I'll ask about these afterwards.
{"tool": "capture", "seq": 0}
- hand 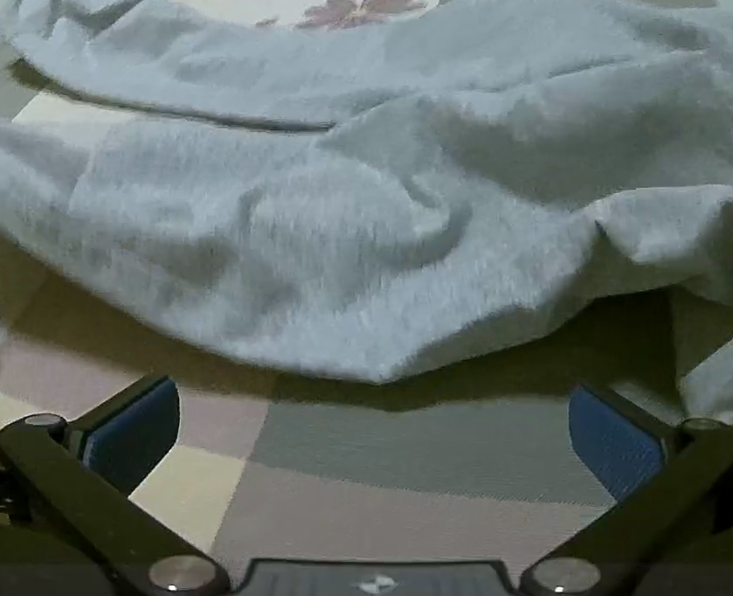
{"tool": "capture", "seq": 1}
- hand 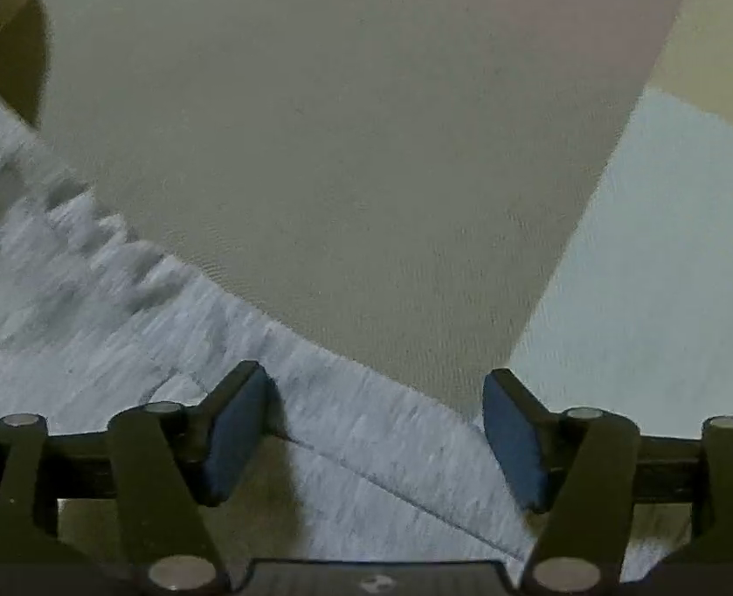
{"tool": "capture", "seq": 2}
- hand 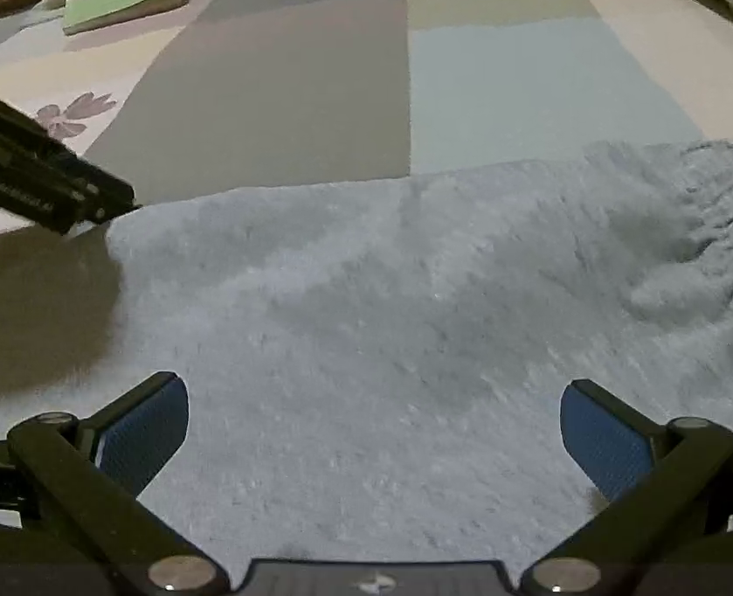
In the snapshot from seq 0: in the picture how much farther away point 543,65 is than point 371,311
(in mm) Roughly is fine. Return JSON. {"estimate_mm": 59}
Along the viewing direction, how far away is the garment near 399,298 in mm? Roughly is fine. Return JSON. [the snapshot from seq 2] {"estimate_mm": 262}
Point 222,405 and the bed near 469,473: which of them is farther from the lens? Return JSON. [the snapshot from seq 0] {"estimate": "point 222,405"}
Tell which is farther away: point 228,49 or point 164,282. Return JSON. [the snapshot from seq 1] {"estimate": "point 228,49"}
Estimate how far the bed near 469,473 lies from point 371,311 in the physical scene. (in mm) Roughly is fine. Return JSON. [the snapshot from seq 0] {"estimate_mm": 76}
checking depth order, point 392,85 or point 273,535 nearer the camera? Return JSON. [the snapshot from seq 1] {"estimate": "point 273,535"}
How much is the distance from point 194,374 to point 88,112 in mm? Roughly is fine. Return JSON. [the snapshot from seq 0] {"estimate_mm": 307}
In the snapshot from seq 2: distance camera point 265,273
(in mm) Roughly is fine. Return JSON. {"estimate_mm": 290}
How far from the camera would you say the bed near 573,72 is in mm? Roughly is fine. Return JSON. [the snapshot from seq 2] {"estimate_mm": 425}
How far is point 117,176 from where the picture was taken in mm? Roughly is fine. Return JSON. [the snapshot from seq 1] {"estimate_mm": 196}
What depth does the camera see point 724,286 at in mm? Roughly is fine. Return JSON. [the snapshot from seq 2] {"estimate_mm": 205}
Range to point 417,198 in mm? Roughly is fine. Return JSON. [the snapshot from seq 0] {"estimate_mm": 269}
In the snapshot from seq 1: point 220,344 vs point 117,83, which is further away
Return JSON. {"estimate": "point 117,83"}
